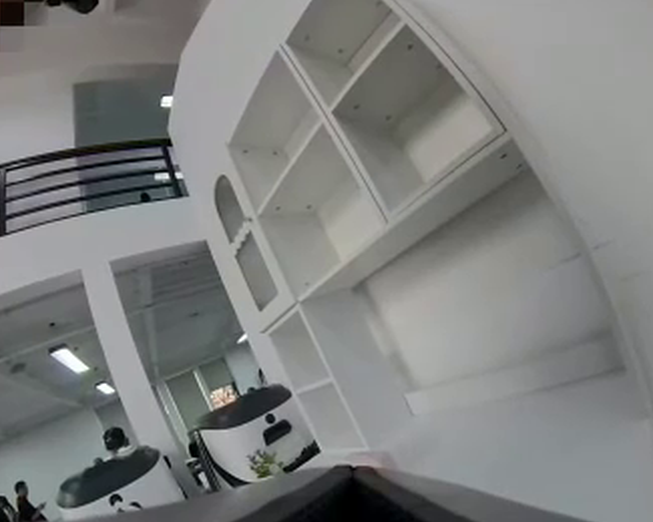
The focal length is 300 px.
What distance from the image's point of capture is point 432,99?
75.5cm

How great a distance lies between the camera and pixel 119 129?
4.105 meters

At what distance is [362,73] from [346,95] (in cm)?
6.4

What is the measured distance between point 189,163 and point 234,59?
3.475 ft

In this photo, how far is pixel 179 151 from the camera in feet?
8.425

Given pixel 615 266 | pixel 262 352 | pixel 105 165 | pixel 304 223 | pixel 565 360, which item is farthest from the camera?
pixel 105 165

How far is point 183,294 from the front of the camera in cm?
338.8

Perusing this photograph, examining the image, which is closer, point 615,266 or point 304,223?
point 615,266

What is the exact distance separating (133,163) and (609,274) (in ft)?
11.557

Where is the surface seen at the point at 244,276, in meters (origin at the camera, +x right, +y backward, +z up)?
(-0.308, -1.129, -0.051)

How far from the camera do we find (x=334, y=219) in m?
1.090

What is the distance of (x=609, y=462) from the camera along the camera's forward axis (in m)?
0.258

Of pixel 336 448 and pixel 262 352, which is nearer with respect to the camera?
pixel 336 448

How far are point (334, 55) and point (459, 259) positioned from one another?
72.6cm

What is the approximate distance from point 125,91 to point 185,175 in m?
2.434

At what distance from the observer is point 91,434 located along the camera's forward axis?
4272 mm

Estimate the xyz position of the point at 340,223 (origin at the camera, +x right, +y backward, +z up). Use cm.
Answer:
(4.8, -107.0, 13.1)

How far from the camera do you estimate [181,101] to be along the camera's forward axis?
2.340 m

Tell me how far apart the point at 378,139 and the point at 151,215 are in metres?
2.170

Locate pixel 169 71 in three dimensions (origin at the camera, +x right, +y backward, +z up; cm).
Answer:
(-195.2, -346.4, 242.4)

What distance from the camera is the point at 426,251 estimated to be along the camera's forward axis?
87.4cm

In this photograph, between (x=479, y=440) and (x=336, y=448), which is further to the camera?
(x=336, y=448)

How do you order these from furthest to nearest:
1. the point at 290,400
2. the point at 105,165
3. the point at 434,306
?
the point at 105,165 → the point at 290,400 → the point at 434,306
